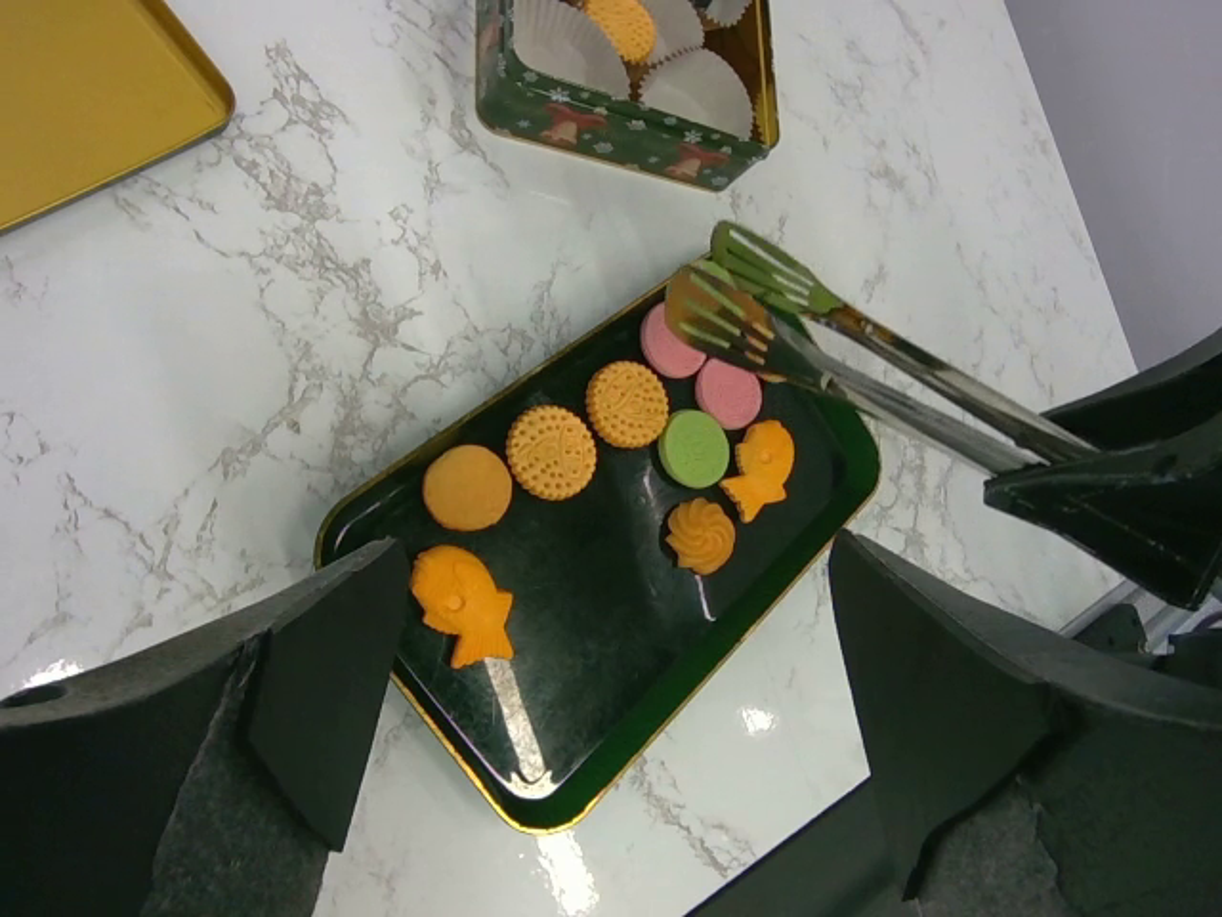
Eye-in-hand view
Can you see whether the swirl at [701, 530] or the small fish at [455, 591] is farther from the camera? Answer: swirl
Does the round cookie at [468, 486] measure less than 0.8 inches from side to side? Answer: no
